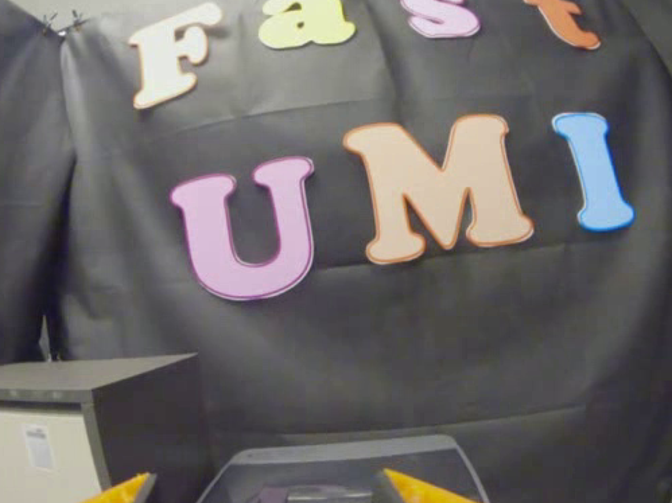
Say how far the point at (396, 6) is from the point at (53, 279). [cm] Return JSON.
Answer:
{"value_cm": 111.7}
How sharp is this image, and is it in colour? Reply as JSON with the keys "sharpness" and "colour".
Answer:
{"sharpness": "slightly soft", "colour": true}
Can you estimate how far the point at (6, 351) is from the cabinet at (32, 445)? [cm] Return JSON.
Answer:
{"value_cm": 53.9}
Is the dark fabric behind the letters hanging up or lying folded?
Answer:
It is hanging up, covering the wall like a backdrop.
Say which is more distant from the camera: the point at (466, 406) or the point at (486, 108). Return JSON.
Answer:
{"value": "point at (486, 108)"}
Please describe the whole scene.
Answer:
Large colourful cut-out letters are fixed to a dark hanging backdrop. A dark-topped cabinet with a pale front stands at the lower left, and a dark, glossy object sits at the bottom centre between two yellow-orange gripper tips.
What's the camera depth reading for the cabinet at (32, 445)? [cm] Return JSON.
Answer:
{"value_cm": 28.8}
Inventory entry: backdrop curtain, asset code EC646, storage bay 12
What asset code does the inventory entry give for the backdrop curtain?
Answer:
EC646
